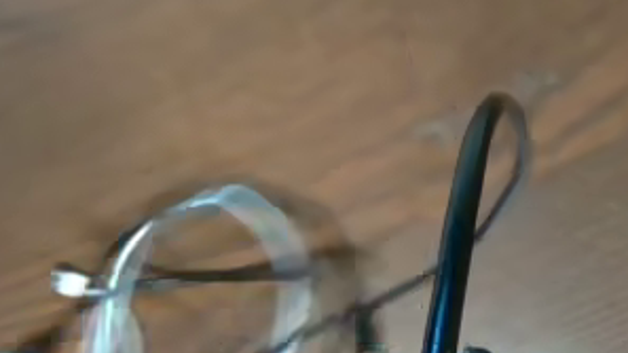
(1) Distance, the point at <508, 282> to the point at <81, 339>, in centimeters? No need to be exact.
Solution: Roughly 27 cm in a straight line.
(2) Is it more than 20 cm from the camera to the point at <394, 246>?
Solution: yes
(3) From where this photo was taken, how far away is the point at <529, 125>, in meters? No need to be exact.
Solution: That's 0.36 m.
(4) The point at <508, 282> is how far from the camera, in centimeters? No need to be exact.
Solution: The camera is 36 cm from the point at <508, 282>.
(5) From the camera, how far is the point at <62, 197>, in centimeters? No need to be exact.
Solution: 47 cm.
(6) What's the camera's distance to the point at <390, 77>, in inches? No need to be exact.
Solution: About 15 in.
